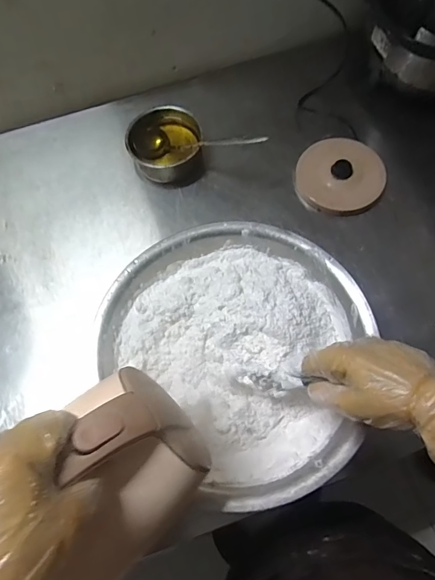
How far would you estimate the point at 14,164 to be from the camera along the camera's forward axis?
0.76m

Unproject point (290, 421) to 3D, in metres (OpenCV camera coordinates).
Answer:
(0.095, 0.172, 0.524)

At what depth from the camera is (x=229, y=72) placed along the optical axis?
2.805 feet

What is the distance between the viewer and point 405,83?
2.393ft

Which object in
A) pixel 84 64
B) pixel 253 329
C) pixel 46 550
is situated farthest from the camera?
pixel 84 64

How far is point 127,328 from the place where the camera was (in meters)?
0.56

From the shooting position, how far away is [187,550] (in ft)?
2.61

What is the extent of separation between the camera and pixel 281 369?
1.689ft

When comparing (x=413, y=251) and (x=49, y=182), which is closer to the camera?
(x=413, y=251)

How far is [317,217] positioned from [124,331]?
0.39 meters

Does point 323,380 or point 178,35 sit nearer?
point 323,380

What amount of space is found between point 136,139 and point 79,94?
185 mm

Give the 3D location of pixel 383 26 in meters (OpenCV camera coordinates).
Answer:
(0.295, -0.467, 0.709)

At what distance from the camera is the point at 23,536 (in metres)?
0.23

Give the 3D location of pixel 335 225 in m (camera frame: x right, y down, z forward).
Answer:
(0.207, -0.112, 0.699)

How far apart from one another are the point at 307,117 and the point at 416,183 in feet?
0.80

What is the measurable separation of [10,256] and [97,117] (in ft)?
1.09

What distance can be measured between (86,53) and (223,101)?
0.901ft

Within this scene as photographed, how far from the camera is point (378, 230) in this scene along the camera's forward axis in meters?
0.68

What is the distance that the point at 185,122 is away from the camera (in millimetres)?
728

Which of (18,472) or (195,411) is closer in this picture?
(18,472)

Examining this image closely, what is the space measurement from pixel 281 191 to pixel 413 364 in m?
0.45

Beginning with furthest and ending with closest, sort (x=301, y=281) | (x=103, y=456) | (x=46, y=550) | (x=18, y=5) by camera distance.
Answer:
(x=18, y=5) → (x=301, y=281) → (x=103, y=456) → (x=46, y=550)
